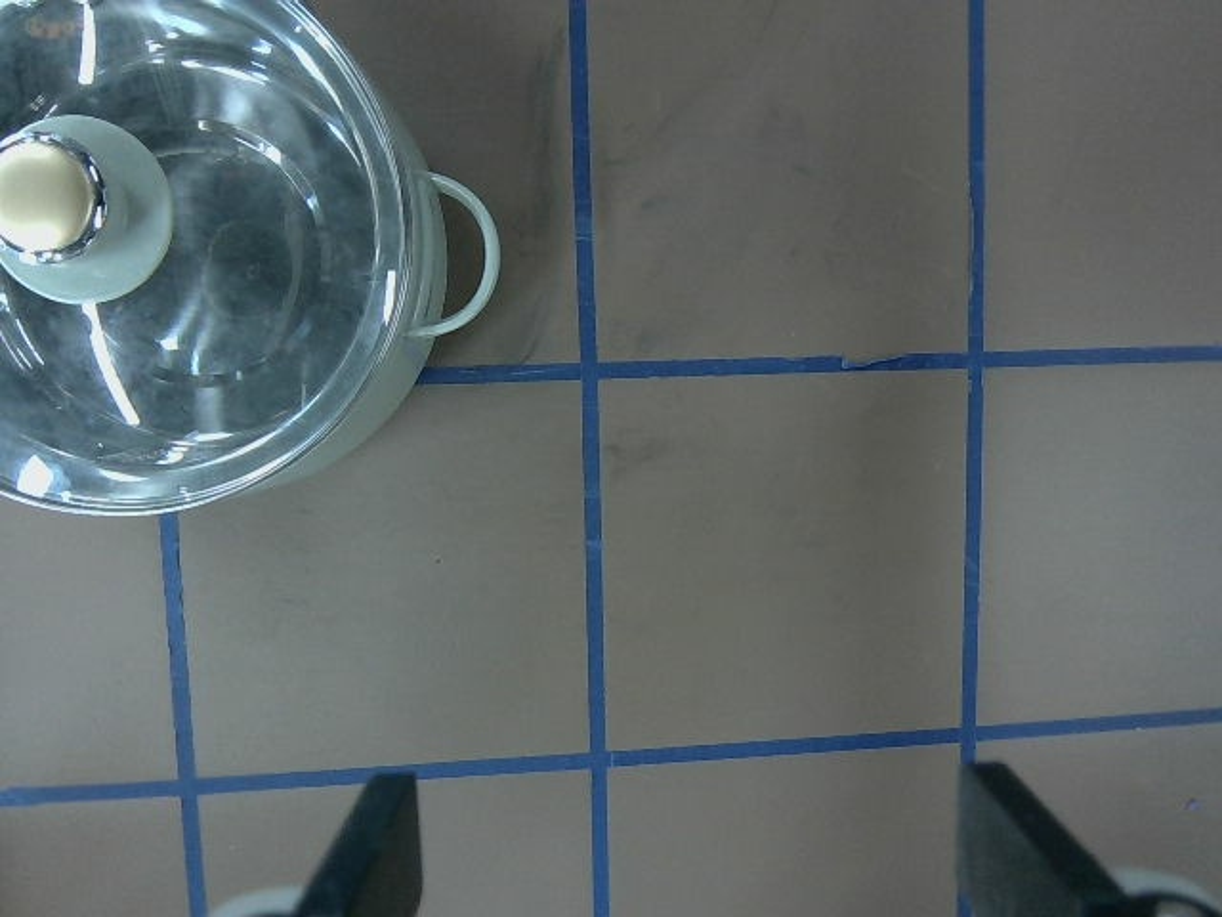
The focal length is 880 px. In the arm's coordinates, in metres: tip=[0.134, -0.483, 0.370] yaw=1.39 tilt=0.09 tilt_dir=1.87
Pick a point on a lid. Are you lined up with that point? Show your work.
Lid: pixel (210, 256)
Spot straight below the gripper: (586, 527)
Error right in the picture: about -0.182 m
Error up in the picture: about 0.145 m
Picture right, in the arm's axes = (cos(yaw), sin(yaw)) = (cos(1.39), sin(1.39)) = (0.180, 0.984)
Picture up, in the arm's axes = (-sin(yaw), cos(yaw)) = (-0.984, 0.180)
Move = error right * picture right + error up * picture up = -0.182 * (0.180, 0.984) + 0.145 * (-0.984, 0.180) = (-0.175, -0.153) m
Goal = tip + move = (0.134, -0.483) + (-0.175, -0.153) = (-0.041, -0.636) m
Distance to move = sqrt((-0.175)^2 + (-0.153)^2) = 0.232 m
Lined up (within 0.02 m)? 0.232 >= 0.02, so no
